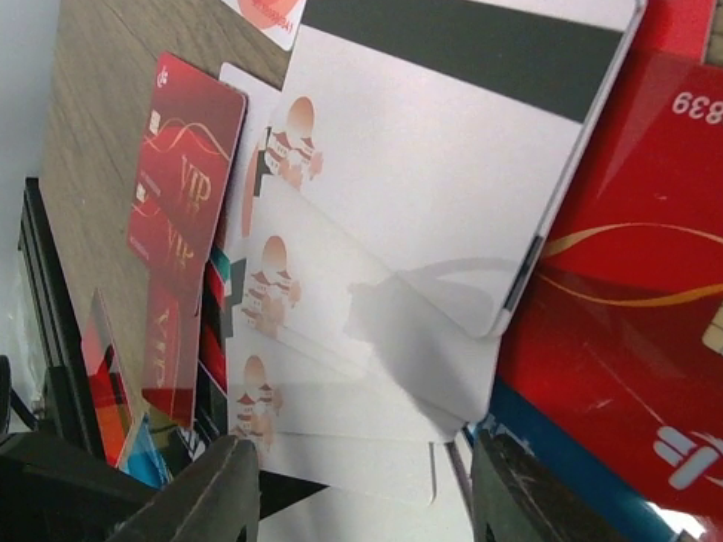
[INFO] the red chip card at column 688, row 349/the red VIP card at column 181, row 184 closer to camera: The red chip card.
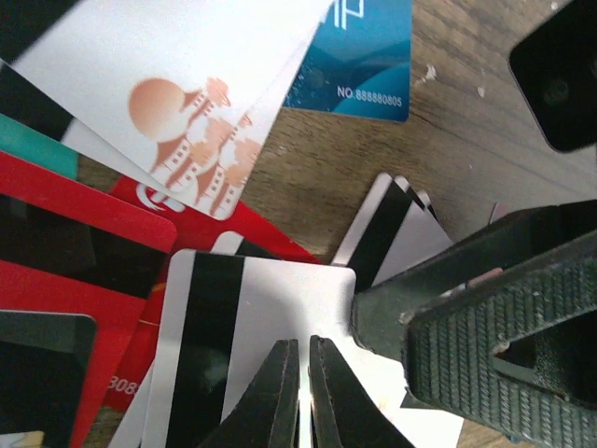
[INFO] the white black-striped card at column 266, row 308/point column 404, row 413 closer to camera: The white black-striped card at column 266, row 308.
